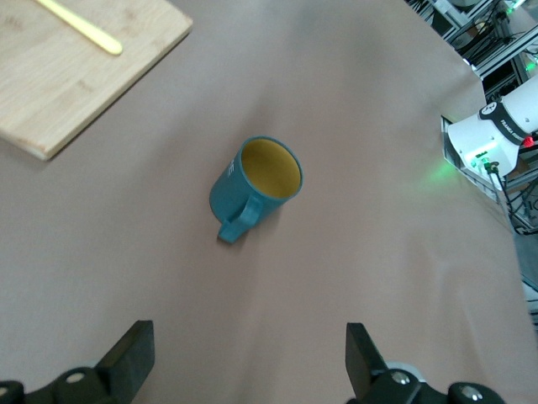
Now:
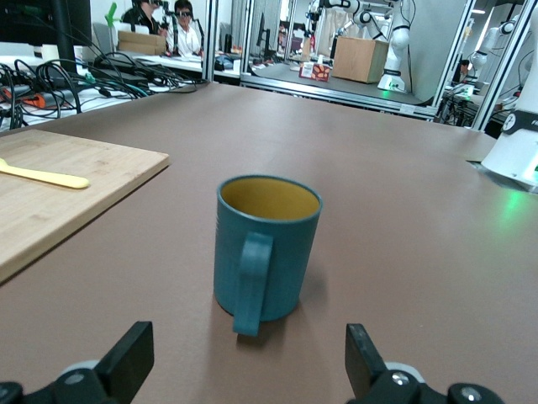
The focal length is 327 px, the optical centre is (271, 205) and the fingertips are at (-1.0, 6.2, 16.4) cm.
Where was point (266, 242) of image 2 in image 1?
[258, 208]
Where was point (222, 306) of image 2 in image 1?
[213, 212]
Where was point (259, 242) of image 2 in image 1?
[253, 208]
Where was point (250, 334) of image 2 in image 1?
[228, 241]
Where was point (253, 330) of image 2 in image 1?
[231, 240]
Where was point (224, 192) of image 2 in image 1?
[243, 148]
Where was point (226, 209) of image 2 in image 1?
[241, 173]
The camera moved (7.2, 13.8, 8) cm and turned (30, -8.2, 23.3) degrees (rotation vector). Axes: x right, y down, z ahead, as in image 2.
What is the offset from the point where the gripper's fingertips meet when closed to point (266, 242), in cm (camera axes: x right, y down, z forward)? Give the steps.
In image 1: (258, 208)
Lens distortion: small
With the camera's turn undone = (258, 208) rotated by (-30, 8.2, -23.3) degrees = (348, 389)
Parallax in y = 389 − 242 = 147 px
Pixels from centre = 389 − 205 = 184 px
Depth = (focal length × move down − pixels from centre × move ahead) ÷ parallax = (327 × 13.8 − 184 × 8) ÷ 147 = (4512.6 − 1472) ÷ 147 = 3040.6 ÷ 147 = 20.7 cm
Right of the camera = (x − centre x) × depth ÷ focal length = (266 − 271) × 20.7 ÷ 327 = -0.3 cm
Down from the camera = (y − centre y) × depth ÷ focal length = (242 − 205) × 20.7 ÷ 327 = 2.3 cm
From the fingertips = (right, down, depth) − fingertips = (-0.3, 2.3, 20.7) − (-1.0, 6.2, 16.4) = (0.7, -3.9, 4.3) cm
Would closing now pinch that exact spot? no
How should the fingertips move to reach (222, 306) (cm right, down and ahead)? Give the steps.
In image 1: (213, 212)
Lens distortion: small
With the camera's turn undone = (213, 212) rotated by (-30, 8.2, -23.3) degrees = (302, 415)
Parallax in y = 415 − 306 = 109 px
Pixels from centre = 415 − 205 = 210 px
Depth = (focal length × move down − pixels from centre × move ahead) ÷ parallax = (327 × 13.8 − 210 × 8) ÷ 109 = (4512.6 − 1680) ÷ 109 = 2832.6 ÷ 109 = 26.0 cm
Right of the camera = (x − centre x) × depth ÷ focal length = (222 − 271) × 26.0 ÷ 327 = -3.9 cm
Down from the camera = (y − centre y) × depth ÷ focal length = (306 − 205) × 26.0 ÷ 327 = 8.0 cm
From the fingertips = (right, down, depth) − fingertips = (-3.9, 8.0, 26.0) − (-1.0, 6.2, 16.4) = (-2.9, 1.8, 9.6) cm
Would closing now pinch that exact spot? no
